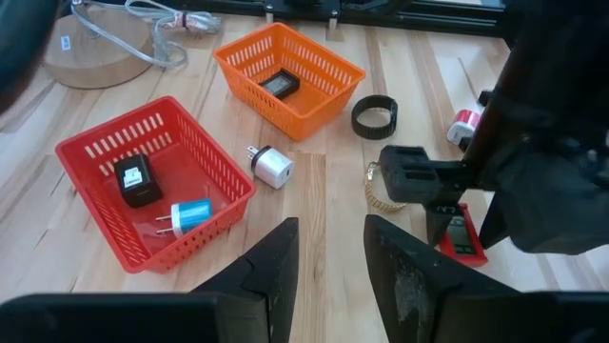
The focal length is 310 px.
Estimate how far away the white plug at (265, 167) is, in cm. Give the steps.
Physical size ≈ 3.4 cm
Opposite edges: (259, 178), (277, 150)
Size in pixels = √((277 - 259)² + (178 - 150)²) = 33 px
Distance = focal length × physical size / size in pixels = 310 × 3.4 / 33 = 31.9 cm
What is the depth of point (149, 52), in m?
0.418
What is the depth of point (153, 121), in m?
0.318
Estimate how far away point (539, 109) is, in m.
0.185
